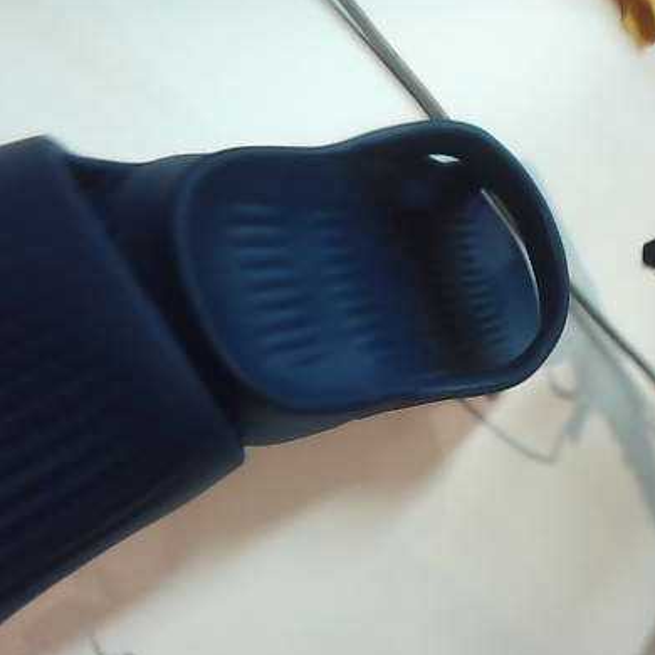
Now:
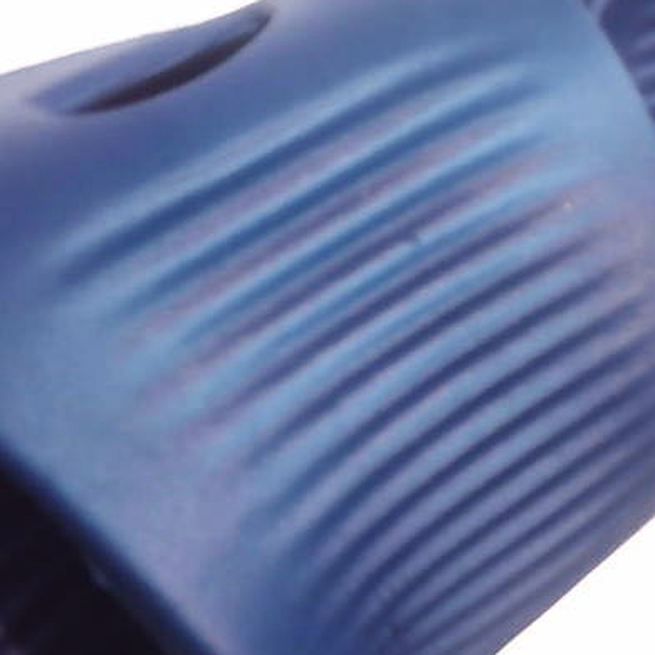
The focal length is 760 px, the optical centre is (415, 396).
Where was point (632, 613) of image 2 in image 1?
out of view
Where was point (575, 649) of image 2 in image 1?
out of view
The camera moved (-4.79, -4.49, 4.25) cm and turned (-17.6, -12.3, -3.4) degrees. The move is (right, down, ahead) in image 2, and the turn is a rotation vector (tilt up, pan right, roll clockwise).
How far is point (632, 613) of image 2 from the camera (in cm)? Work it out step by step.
Match in image 1: out of view, so can't triangulate
Estimated depth ≈ 26.0 cm
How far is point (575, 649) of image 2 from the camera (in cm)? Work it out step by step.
Match in image 1: out of view, so can't triangulate
Estimated depth ≈ 24.4 cm
